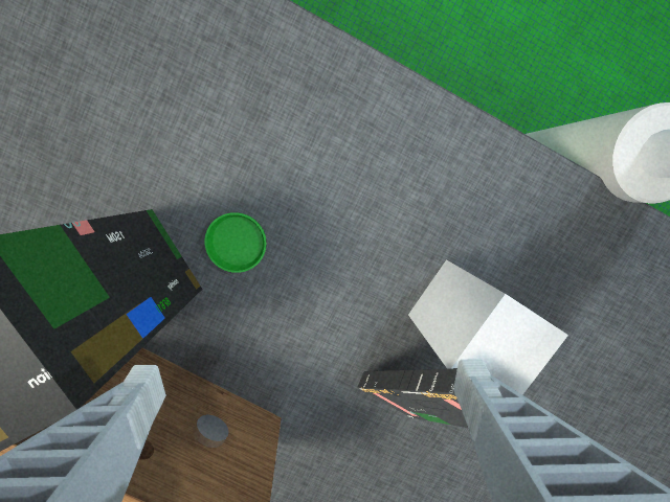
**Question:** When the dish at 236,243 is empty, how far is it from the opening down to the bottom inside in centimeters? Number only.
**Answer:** 1.0

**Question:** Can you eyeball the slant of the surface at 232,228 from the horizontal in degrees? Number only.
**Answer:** 0

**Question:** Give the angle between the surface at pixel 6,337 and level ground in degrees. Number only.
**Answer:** 0

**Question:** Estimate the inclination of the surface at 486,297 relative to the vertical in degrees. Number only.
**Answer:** 0

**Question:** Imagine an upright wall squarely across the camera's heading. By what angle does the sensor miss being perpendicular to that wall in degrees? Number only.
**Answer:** 11

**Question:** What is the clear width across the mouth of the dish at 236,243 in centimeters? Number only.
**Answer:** 5.1

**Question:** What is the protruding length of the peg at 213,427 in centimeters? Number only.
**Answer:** 0.7

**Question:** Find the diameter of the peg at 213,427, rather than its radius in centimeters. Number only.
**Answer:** 2.8

